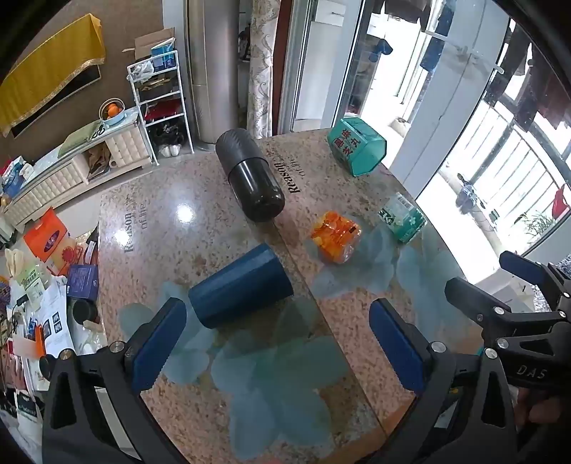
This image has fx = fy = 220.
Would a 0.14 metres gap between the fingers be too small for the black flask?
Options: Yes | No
No
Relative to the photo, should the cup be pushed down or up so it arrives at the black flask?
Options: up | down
up
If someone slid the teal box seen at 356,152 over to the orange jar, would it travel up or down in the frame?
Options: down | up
down
